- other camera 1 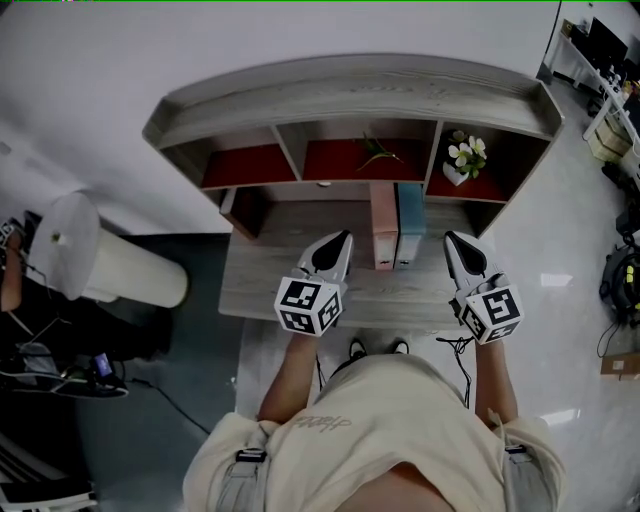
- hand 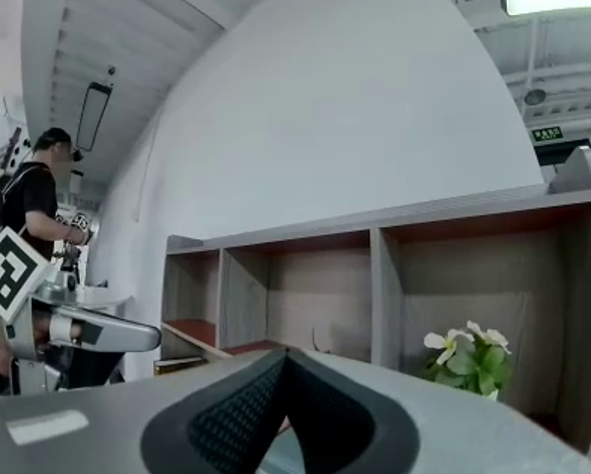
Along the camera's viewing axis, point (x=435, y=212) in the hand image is 8.7 inches out.
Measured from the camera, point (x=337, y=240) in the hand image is 13.3 inches away.
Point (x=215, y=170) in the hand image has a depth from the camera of 31.2 inches.
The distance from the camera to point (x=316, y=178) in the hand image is 19.8 inches.
